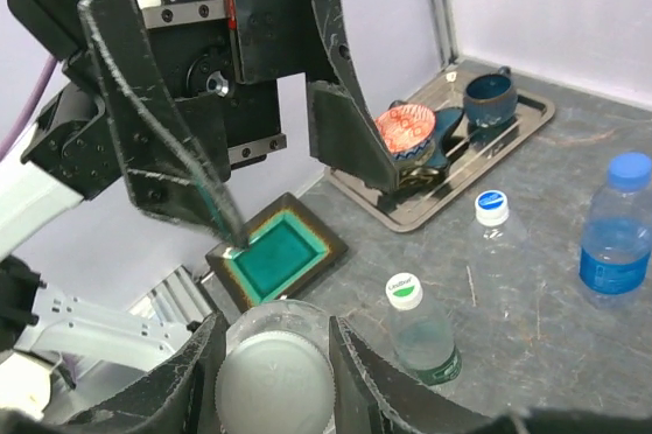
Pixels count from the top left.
Operator: From the camera's view, does the very short bottle located at [420, 328] sit to the right or to the left of the blue-labelled bottle located at [617, 243]?
Robot: left
Operator: Work out the camera-relative left/right, up/down and forward/back move that takes the blue-labelled bottle located at [617, 243] to the spot where the white cap located at [405, 293] is. Measure in inches.
Robot: left by 8.8 inches / down by 1.9 inches / back by 1.5 inches
Operator: Tell me whether the white cap located at [405, 293] has to head closer to the camera or farther from the camera to reach the tray located at [477, 149].
Robot: farther
Operator: With the tray located at [477, 149] as the destination, does the very short bottle located at [420, 328] travel closer to the camera or farther from the camera?
Robot: farther
Operator: Going by the picture alone, is the blue-labelled bottle located at [617, 243] up or down from the very short bottle located at [420, 328]? One word.
Robot: up
Operator: Up or down in the image: which way must the white cap located at [405, 293] move to reach the tray located at [477, 149]?
Robot: up
Operator: Is the white cap located at [405, 293] narrow enough for fingers limited to a 2.1 inches opening? Return a boolean.
Robot: true
